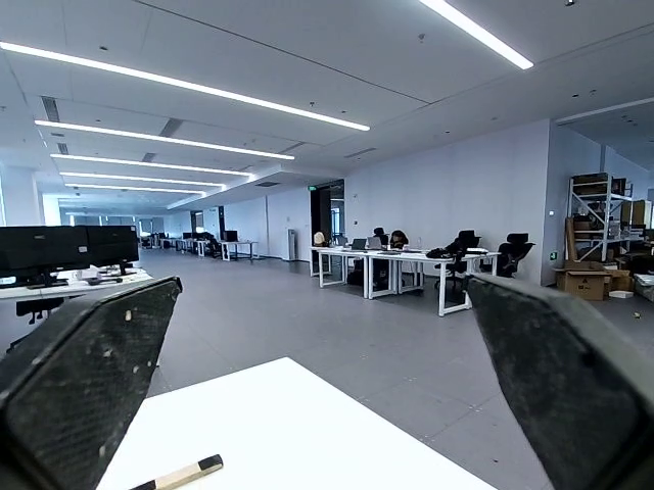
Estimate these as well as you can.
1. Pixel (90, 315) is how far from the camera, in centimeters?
The estimated depth of pixel (90, 315) from the camera is 6 cm.
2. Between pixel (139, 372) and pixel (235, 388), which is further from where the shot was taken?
In this photo, of pixel (235, 388) and pixel (139, 372), the more distant one is pixel (235, 388).
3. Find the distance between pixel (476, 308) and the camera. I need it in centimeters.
Pixel (476, 308) appears at a camera distance of 9 cm.
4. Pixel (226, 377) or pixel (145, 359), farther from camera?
Of pixel (226, 377) and pixel (145, 359), the one sitting further away is pixel (226, 377).
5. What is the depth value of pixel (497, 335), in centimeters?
From where the picture was taken, pixel (497, 335) is about 8 cm away.
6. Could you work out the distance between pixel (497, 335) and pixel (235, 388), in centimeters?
Pixel (497, 335) and pixel (235, 388) are 76 cm apart.
